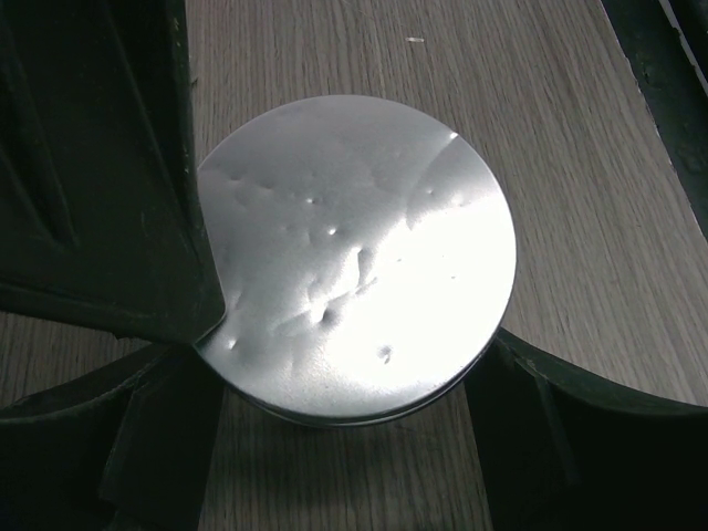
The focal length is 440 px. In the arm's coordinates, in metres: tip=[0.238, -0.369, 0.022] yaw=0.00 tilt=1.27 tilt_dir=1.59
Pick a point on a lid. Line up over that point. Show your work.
Lid: at (360, 227)
Going straight down, the gripper lands at: (345, 321)
Offset right in the picture ≈ 0.008 m
Offset up in the picture ≈ 0.006 m
Picture right, in the arm's axes = (cos(yaw), sin(yaw)) = (cos(0.00), sin(0.00)) = (1.000, 0.000)
Picture up, in the arm's axes = (-sin(yaw), cos(yaw)) = (0.000, 1.000)
Move = offset right × picture right + offset up × picture up = 0.008 × (1.000, 0.000) + 0.006 × (0.000, 1.000) = (0.008, 0.006) m
Target = tip + move = (0.238, -0.369) + (0.008, 0.006) = (0.246, -0.363) m
Length of the move = √(0.008² + 0.006²) = 0.010 m
Lined up before moving (within 0.02 m)? 0.010 < 0.02, so yes
